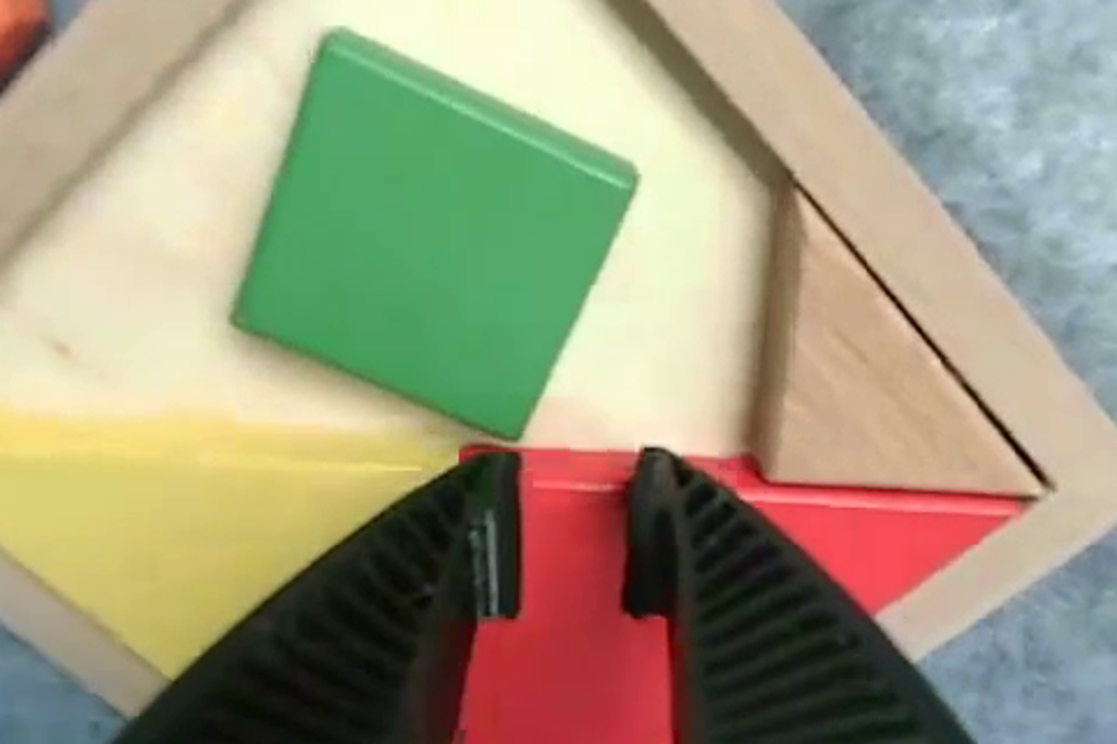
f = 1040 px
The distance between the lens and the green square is 11.2 cm.
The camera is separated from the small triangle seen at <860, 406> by 12.0 cm.
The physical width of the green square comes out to 3.5 cm.
